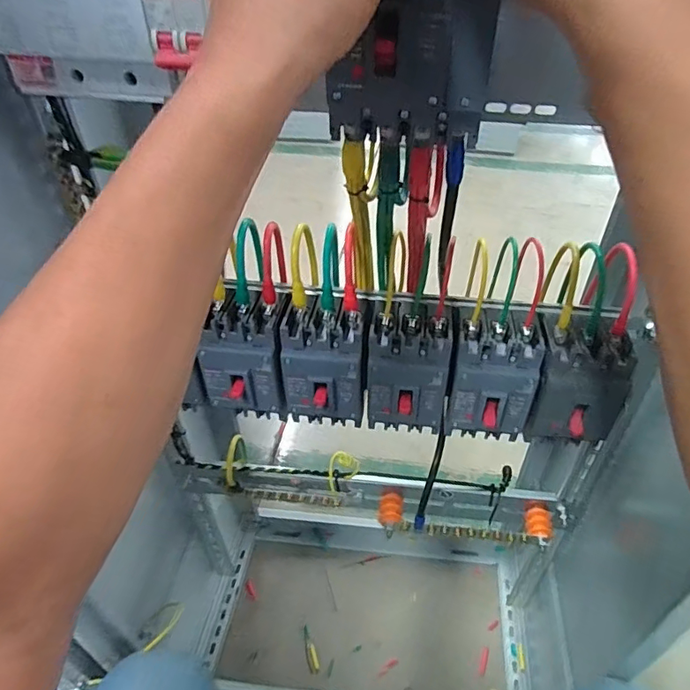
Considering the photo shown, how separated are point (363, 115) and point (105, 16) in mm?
163

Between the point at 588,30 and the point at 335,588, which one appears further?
the point at 335,588

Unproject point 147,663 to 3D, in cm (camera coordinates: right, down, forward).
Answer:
(-20.0, 32.6, 53.2)

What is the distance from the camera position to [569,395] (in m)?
0.444

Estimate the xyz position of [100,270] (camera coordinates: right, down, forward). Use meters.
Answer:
(-0.093, -0.029, 0.199)

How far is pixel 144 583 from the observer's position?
0.708 m

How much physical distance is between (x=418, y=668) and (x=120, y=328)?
96.4 centimetres

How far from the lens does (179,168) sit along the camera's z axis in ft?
0.641

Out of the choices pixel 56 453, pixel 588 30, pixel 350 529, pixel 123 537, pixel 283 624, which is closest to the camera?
pixel 588 30

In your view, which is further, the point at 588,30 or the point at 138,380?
the point at 138,380

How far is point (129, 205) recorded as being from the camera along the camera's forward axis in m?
0.198

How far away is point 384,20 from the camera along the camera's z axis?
0.921 ft

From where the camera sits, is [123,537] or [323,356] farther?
[123,537]

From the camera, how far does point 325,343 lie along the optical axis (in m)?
0.467

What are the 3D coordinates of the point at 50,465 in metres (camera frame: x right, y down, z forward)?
(-0.111, 0.046, 0.199)

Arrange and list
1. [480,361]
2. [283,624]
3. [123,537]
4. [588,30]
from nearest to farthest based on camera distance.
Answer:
[588,30] < [480,361] < [123,537] < [283,624]

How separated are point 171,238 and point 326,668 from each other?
96.1cm

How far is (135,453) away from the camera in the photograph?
225 millimetres

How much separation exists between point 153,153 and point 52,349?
3.25 inches

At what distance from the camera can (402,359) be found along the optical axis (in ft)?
1.506

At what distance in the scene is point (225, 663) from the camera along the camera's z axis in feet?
3.082

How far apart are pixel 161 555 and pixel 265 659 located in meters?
0.351

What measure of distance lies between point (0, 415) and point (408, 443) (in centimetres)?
109.5
